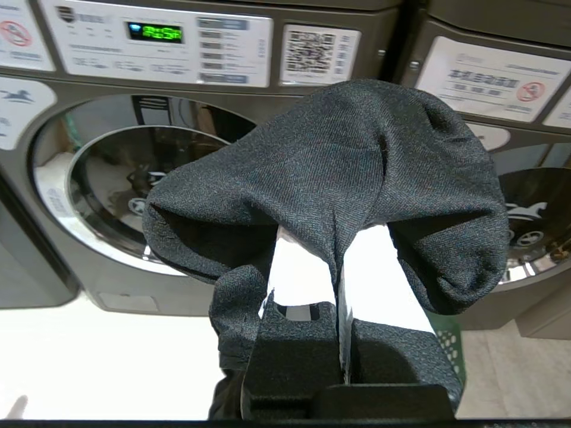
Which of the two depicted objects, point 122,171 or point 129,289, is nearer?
point 122,171

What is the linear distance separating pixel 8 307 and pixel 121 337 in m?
0.346

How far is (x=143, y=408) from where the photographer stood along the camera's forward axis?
1.087 meters

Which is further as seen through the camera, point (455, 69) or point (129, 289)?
point (129, 289)

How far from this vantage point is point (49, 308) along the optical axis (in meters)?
1.232

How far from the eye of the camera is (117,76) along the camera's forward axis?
55.5 centimetres

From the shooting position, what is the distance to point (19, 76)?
22.05 inches

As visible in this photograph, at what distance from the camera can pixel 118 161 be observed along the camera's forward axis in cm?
71.6

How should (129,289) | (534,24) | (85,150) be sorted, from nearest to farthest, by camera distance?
1. (534,24)
2. (85,150)
3. (129,289)

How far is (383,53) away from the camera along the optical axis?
571mm

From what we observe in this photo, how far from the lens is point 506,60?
1.704 ft

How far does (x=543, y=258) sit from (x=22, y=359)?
143.8cm

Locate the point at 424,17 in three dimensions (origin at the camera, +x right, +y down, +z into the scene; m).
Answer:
(0.186, -0.263, 0.516)

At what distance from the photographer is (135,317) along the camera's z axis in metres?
1.243

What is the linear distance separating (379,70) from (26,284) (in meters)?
1.076

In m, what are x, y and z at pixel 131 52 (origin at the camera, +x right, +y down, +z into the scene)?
(-0.205, -0.215, 0.525)

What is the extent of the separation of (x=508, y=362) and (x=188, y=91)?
50.66 inches

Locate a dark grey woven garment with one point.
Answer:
[329, 178]
